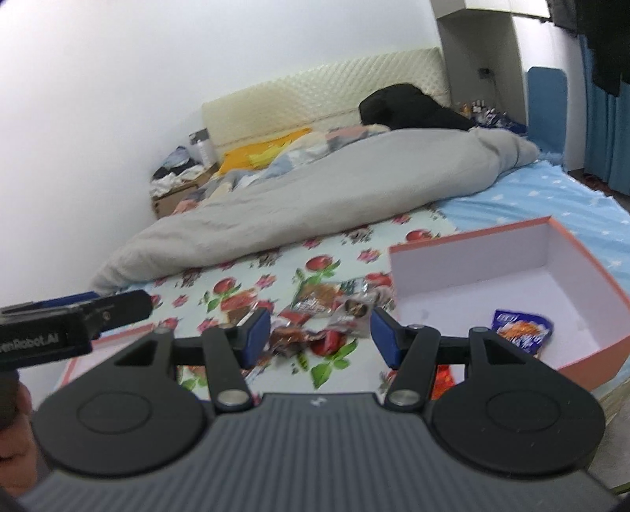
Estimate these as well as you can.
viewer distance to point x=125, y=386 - 5.1 centimetres
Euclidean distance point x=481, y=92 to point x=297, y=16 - 150.3 centimetres
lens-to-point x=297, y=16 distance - 164.5 centimetres
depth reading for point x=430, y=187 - 78.6 centimetres
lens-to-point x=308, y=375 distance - 44.7 centimetres
